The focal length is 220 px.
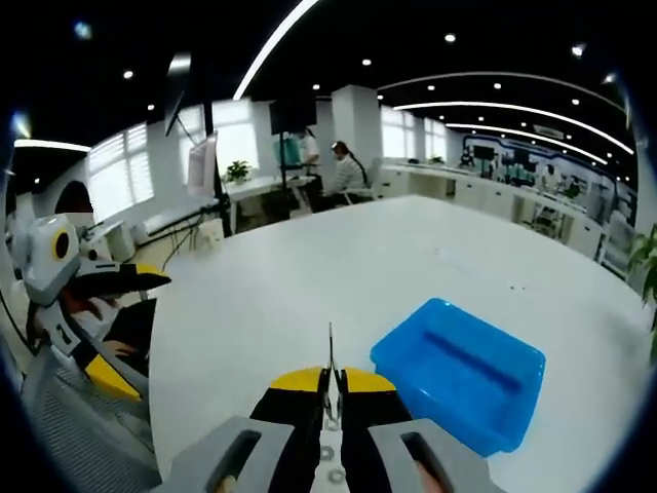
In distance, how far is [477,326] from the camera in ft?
0.646

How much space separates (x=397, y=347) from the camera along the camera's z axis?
0.703 feet

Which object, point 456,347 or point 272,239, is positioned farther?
point 272,239

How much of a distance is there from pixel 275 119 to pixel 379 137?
3084 mm

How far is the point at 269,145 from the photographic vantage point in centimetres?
408.0

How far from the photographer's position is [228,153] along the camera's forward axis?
370.1 cm

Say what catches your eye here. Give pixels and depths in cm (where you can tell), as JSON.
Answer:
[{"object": "container", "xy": [462, 375], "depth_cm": 18.9}, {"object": "tweezers", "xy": [331, 354]}]

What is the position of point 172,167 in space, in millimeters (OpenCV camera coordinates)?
(-3050, -1829, 3058)

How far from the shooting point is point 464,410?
15.1 centimetres

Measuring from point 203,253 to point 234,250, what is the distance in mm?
105

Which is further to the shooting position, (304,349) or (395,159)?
(395,159)

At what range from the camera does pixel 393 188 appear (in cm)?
328.1

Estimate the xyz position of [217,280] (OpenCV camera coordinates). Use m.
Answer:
(-0.241, 0.038, 0.413)

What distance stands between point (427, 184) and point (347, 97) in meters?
2.336

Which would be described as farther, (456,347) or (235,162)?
(235,162)

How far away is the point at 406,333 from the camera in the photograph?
215 millimetres

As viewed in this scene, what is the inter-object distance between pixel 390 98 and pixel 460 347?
5.987 meters

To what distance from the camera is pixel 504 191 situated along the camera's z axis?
1752 mm
